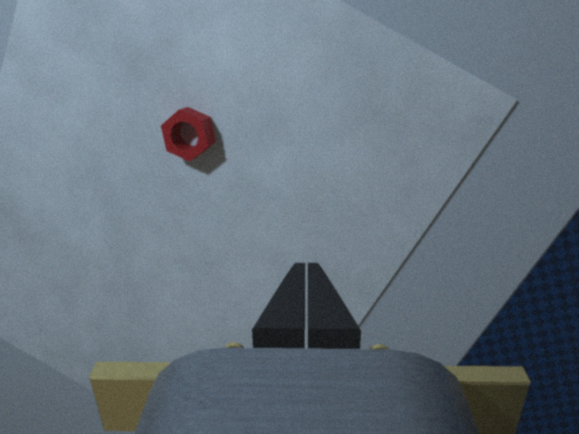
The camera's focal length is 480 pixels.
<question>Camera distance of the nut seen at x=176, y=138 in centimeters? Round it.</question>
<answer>35 centimetres</answer>
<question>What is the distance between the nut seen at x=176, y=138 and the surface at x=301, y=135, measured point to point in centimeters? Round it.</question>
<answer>9 centimetres</answer>
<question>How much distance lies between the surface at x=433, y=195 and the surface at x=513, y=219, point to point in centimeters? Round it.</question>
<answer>6 centimetres</answer>
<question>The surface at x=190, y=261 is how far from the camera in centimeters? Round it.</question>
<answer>40 centimetres</answer>
